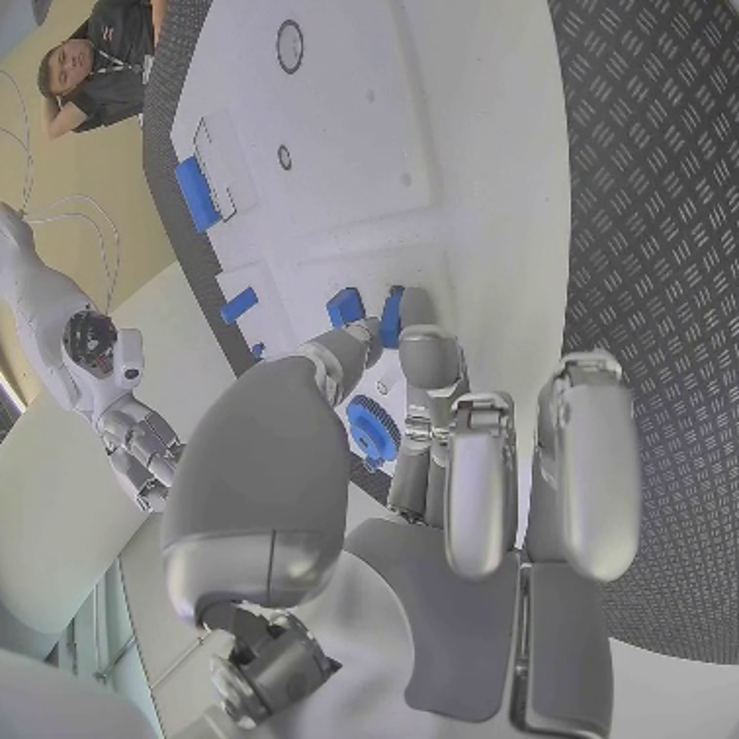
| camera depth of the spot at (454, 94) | 3 inches |
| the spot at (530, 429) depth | 5 inches |
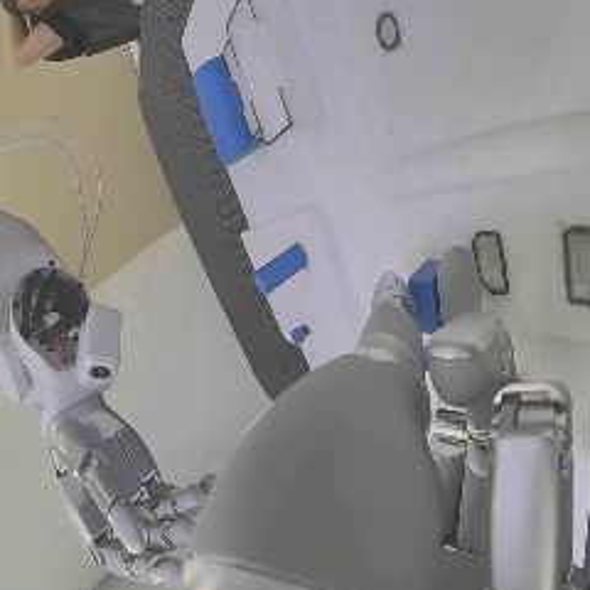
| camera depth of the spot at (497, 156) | 4 inches |
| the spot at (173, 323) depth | 60 inches |
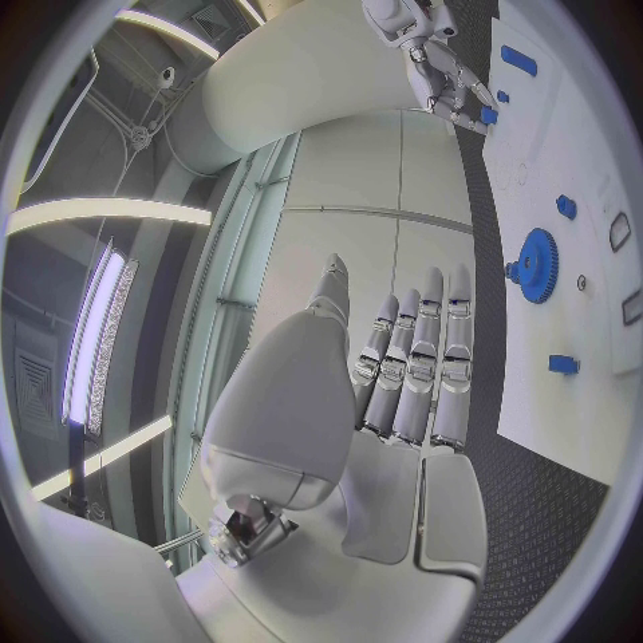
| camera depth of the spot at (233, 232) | 73 inches |
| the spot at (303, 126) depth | 49 inches |
